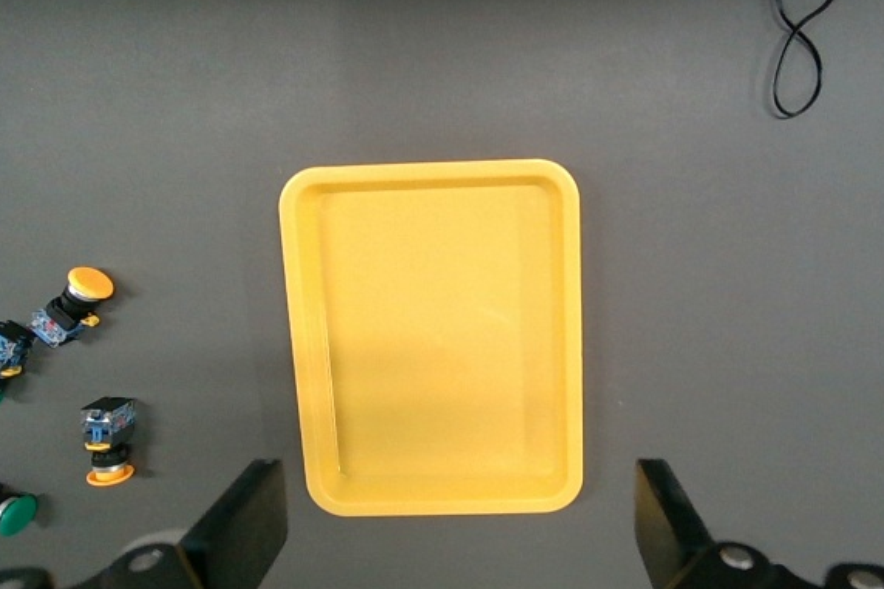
(1) Estimate the yellow tray's real width, not how big it looks in the image. (in centimetres) Just the number.
Solution: 26.5
(2) Give me the range from the camera to the yellow tray. (in centimetres) Just the number.
Solution: 54.8
